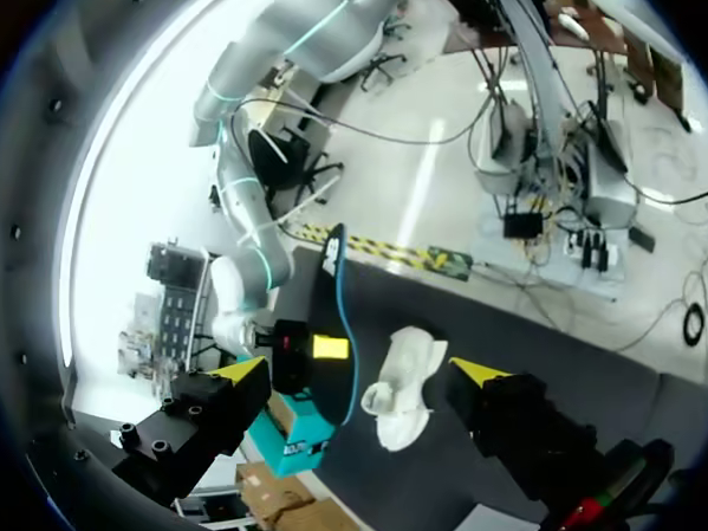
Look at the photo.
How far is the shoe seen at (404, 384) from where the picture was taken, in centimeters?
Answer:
42.1 cm
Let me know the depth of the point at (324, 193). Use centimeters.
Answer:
233.0 cm
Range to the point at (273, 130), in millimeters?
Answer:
2296 mm
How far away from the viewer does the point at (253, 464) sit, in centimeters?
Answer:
155.2 cm
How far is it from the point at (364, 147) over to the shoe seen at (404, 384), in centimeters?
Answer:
212.4 cm
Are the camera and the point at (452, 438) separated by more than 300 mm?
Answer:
yep
